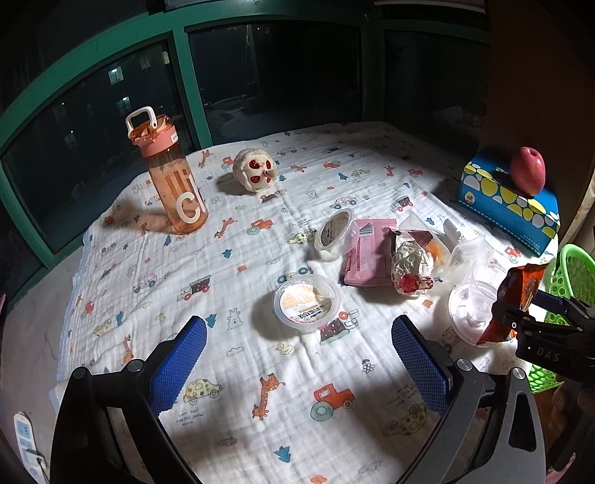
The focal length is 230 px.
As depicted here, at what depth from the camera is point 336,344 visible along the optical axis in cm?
22.8

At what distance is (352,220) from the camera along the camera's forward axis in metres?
0.275

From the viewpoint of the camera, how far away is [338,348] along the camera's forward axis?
0.741ft

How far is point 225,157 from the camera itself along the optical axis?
540 millimetres

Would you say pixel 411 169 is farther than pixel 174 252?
Yes

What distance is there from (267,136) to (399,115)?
495mm

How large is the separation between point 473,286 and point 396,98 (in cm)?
72.9

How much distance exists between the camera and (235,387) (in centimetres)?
20.5

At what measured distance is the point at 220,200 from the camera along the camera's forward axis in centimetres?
44.9

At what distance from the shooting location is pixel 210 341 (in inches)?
9.60

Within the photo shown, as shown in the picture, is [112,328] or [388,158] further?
[388,158]

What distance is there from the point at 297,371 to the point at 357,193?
33.1 cm

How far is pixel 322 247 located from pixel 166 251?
272 millimetres

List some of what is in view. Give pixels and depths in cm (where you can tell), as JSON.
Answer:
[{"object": "crumpled foil ball", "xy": [411, 267], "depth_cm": 22.3}, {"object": "lidded pudding cup", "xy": [307, 302], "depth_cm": 24.9}, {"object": "white cloth", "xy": [260, 428], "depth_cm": 17.3}, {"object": "orange water bottle", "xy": [175, 178]}, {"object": "pink wrapper", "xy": [366, 256], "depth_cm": 28.1}]

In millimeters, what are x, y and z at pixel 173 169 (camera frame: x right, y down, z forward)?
(-195, -133, 308)

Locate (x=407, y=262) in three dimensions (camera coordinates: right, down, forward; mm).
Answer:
(119, 9, 226)

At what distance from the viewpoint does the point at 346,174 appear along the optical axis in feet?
1.545

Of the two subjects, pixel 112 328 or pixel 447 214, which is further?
pixel 447 214
